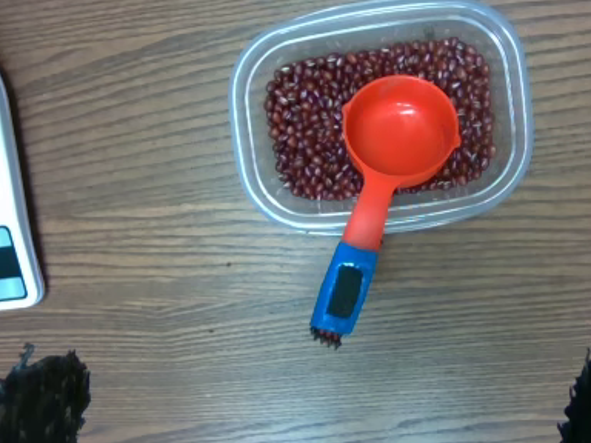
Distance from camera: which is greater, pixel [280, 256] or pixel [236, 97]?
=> Farther: pixel [280, 256]
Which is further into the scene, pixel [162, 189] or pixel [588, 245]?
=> I think pixel [162, 189].
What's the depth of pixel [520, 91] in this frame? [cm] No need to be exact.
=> The depth is 25 cm.
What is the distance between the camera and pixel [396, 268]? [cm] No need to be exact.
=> Somewhere near 34 cm.
